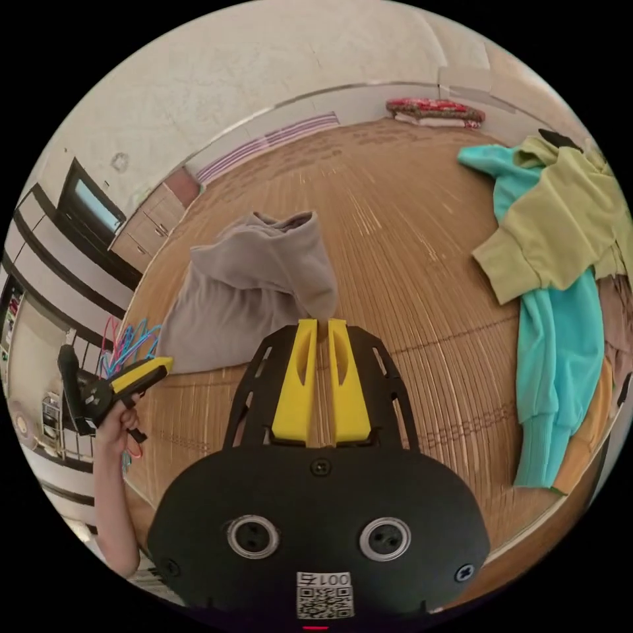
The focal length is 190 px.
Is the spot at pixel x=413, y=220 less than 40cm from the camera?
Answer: Yes.
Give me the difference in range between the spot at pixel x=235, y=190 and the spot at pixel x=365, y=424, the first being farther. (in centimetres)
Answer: I'd say 66cm.
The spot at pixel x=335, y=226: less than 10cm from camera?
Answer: No.
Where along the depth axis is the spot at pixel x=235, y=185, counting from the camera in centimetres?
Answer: It's roughly 79cm from the lens.
